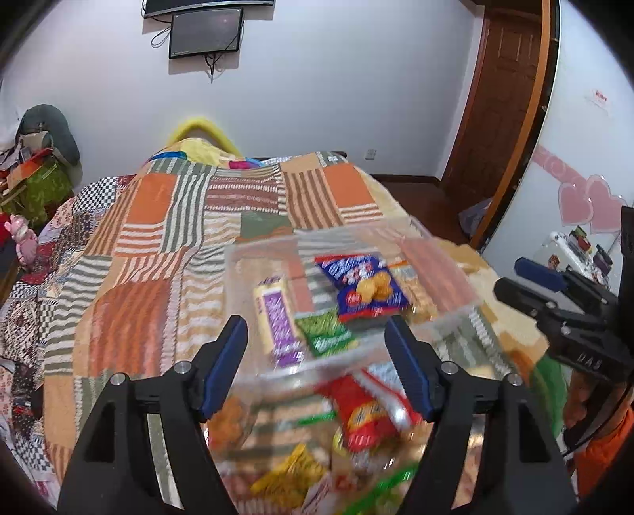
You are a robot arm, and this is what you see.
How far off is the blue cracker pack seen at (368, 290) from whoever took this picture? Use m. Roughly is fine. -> The blue cracker pack seen at (368, 290) sits about 0.25 metres away.
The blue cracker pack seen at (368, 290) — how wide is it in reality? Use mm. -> Something like 62 millimetres.
